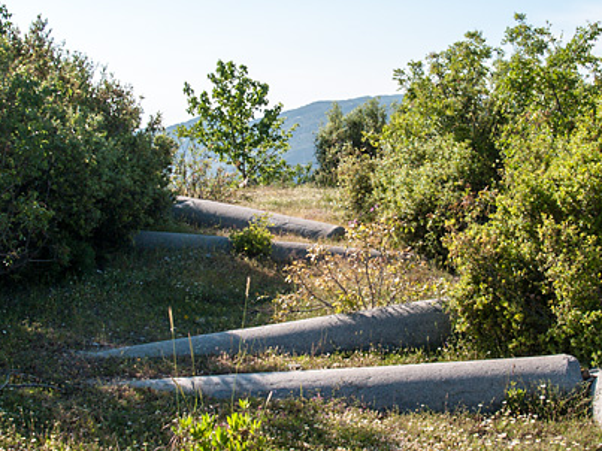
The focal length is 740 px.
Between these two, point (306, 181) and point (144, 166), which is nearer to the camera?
point (144, 166)

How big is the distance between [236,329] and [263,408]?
2822 millimetres

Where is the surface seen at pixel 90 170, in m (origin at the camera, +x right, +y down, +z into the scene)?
(-3.02, -0.78, 10.92)

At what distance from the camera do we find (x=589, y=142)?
8.61m

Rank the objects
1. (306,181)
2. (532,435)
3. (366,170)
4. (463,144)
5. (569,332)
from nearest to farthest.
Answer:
(532,435)
(569,332)
(463,144)
(366,170)
(306,181)

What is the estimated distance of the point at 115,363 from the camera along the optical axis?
290 inches

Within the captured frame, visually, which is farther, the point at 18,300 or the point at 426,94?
the point at 426,94

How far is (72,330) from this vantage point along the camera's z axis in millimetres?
8385

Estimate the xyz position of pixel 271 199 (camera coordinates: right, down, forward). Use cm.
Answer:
(-79, -71, 2035)

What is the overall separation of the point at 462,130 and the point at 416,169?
1.06 meters

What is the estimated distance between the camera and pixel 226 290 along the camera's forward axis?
10.6 metres

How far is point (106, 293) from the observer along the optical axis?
1010cm

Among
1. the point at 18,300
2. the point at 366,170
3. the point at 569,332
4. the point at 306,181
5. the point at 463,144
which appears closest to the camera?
the point at 569,332

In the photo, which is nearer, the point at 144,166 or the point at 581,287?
the point at 581,287

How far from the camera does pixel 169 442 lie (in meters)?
5.38

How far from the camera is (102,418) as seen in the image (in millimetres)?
5846

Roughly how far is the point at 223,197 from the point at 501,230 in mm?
12885

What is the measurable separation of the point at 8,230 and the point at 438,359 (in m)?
5.50

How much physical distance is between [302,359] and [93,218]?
463 centimetres

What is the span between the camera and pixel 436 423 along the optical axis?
5.99 metres

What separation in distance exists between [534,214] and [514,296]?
1.08m

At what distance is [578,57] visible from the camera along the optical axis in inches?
510

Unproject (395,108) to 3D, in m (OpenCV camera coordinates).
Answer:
(1.91, -2.37, 14.92)
